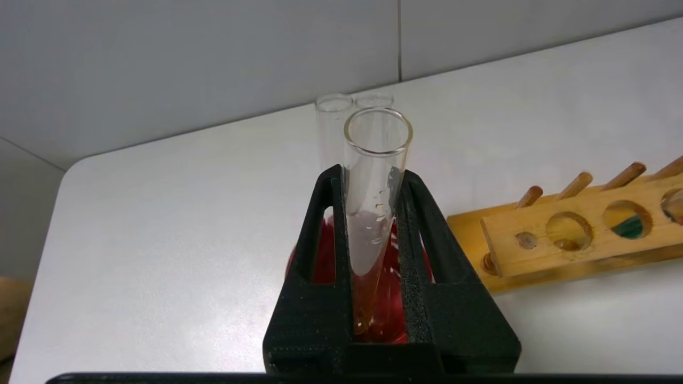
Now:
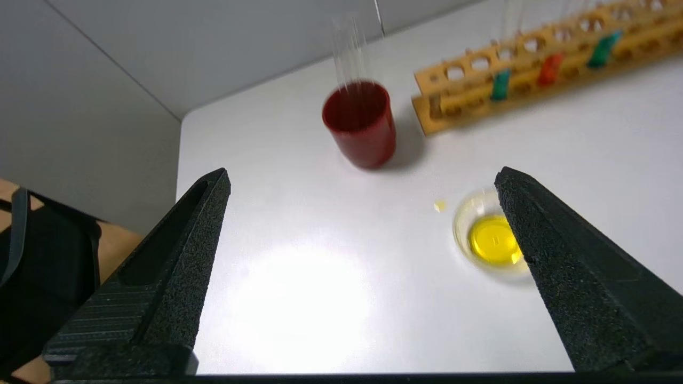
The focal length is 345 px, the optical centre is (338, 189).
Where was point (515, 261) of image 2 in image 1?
out of view
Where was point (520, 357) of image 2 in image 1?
out of view
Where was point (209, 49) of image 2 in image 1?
[95, 79]
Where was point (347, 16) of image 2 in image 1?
[343, 49]
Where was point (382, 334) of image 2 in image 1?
out of view
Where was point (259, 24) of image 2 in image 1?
[186, 47]
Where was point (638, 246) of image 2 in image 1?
out of view
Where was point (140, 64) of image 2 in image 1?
out of view
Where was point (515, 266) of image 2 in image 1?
out of view
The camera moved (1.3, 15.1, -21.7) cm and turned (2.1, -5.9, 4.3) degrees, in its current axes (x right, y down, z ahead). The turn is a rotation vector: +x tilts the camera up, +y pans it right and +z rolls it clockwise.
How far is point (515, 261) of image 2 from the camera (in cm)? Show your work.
In image 1: out of view, so can't triangulate
Depth ≈ 36.1 cm
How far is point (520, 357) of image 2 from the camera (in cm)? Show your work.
In image 1: out of view, so can't triangulate
Depth ≈ 32.4 cm
